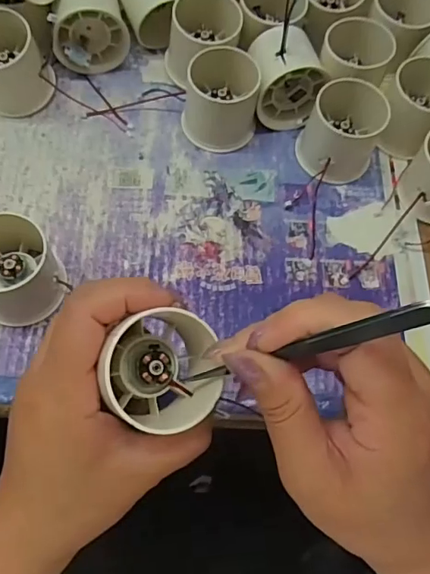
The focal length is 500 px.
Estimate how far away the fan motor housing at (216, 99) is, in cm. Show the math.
Edges: (220, 46), (220, 153)
Actual size ≈ 7.9 cm
Size in the image = 153 - 46 = 107 px
Distance = focal length · actual size / size in the image = 500 · 7.9 / 107 = 36.9 cm
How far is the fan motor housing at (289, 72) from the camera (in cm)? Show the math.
Edges: (282, 23), (282, 130)
Actual size ≈ 7.9 cm
Size in the image = 130 - 23 = 107 px
Distance = focal length · actual size / size in the image = 500 · 7.9 / 107 = 36.9 cm
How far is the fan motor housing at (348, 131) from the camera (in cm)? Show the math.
Edges: (369, 82), (322, 180)
Actual size ≈ 7.9 cm
Size in the image = √((369 - 322)² + (180 - 82)²) = 109 px
Distance = focal length · actual size / size in the image = 500 · 7.9 / 109 = 36.2 cm
